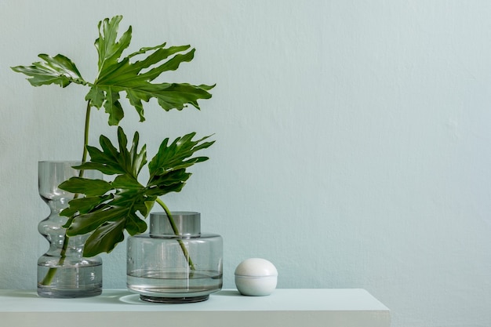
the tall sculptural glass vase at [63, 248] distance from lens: 182 centimetres
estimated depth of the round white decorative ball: 183 centimetres
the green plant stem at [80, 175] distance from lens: 181 centimetres
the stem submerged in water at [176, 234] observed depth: 180 centimetres
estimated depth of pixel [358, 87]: 200 centimetres
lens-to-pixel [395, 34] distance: 200 centimetres
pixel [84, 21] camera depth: 197 centimetres
